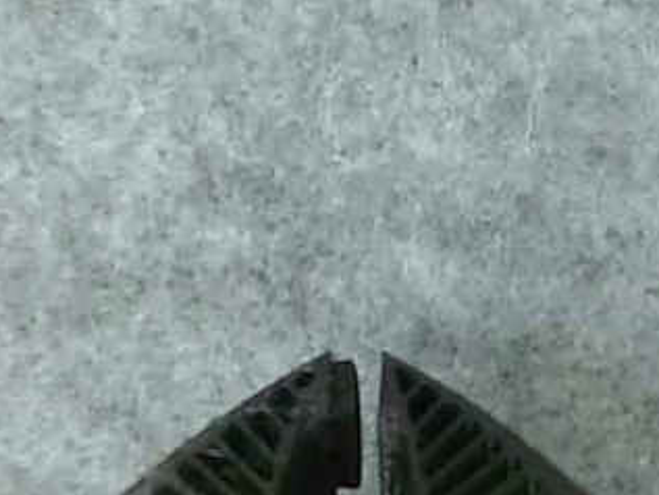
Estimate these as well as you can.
What depth would a depth sensor at the camera report for the surface at column 321, row 362? No need to be exact.
=> 0.13m
What distance is the surface at column 28, row 107 from the camera at? No need to be exact.
=> 0.14m
Guess how far the surface at column 612, row 36 is from the lens. No need to be exact.
=> 0.13m
Work out how far the surface at column 543, row 50 is from the camera's viewpoint. No need to be exact.
=> 0.13m
Please estimate how far the surface at column 435, row 483 lies from the surface at column 483, row 348. No need to be exact.
=> 0.03m
